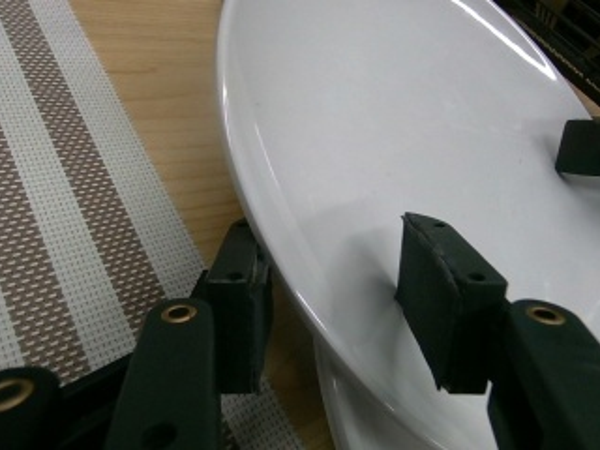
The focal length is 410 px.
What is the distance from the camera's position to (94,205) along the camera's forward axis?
11.7 cm

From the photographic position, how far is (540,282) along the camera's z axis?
148 millimetres

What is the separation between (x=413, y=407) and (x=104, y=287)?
80mm

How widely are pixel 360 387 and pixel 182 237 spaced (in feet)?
0.226

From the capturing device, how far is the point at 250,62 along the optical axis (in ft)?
0.330

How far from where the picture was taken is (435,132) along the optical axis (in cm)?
15.4

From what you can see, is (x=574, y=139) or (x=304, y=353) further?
(x=574, y=139)

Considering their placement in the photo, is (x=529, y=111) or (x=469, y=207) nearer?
(x=469, y=207)

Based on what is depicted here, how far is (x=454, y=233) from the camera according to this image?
8.8 cm

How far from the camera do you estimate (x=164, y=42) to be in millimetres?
175

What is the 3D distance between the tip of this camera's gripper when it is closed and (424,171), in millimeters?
48

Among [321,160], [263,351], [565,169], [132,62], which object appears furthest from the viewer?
[565,169]

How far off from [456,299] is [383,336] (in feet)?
0.084

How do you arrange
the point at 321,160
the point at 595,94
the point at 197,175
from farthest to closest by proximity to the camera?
the point at 595,94
the point at 197,175
the point at 321,160

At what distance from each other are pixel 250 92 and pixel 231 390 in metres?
0.067

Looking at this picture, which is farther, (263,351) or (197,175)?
(197,175)

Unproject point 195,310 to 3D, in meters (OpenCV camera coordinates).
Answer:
(-0.017, 0.014, 0.068)

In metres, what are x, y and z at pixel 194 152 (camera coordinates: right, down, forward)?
(-0.038, -0.026, 0.145)

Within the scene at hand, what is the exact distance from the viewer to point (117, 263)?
11.0 centimetres

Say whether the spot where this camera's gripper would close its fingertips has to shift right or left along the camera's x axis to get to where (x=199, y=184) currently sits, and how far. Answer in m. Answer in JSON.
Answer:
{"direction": "left", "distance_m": 0.043}

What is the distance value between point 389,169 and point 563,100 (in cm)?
13.4

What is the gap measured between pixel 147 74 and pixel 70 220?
0.075 metres

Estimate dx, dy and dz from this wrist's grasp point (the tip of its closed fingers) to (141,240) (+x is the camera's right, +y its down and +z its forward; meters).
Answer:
(-0.054, -0.003, 0.003)

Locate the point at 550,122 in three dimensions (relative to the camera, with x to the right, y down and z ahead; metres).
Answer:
(0.120, -0.049, 0.196)

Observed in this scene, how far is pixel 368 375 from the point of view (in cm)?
8.4

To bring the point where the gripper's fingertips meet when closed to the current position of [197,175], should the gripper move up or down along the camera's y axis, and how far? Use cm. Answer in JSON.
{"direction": "up", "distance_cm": 2.5}

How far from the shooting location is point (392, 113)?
141mm
